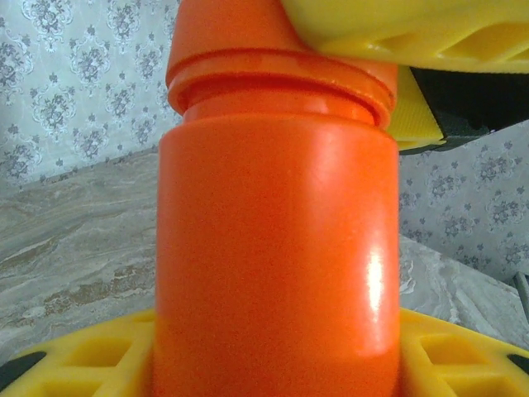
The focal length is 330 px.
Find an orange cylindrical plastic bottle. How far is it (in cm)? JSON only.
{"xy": [278, 264], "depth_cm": 5.1}
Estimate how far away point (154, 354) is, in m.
0.06
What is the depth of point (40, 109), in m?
0.45
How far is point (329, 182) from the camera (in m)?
0.05
